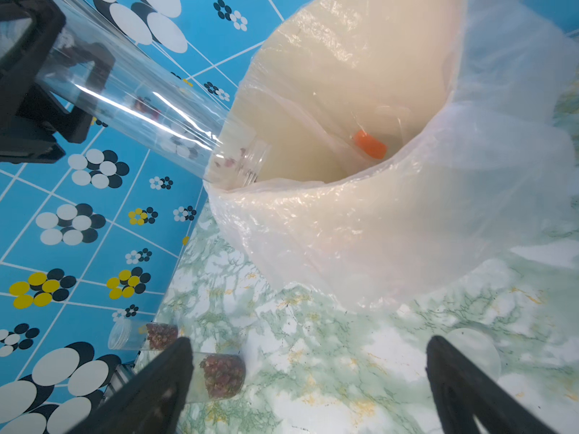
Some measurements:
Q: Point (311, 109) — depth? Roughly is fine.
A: 29 cm.
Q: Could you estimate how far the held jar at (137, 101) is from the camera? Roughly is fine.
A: 19 cm.
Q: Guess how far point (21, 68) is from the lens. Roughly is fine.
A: 16 cm.
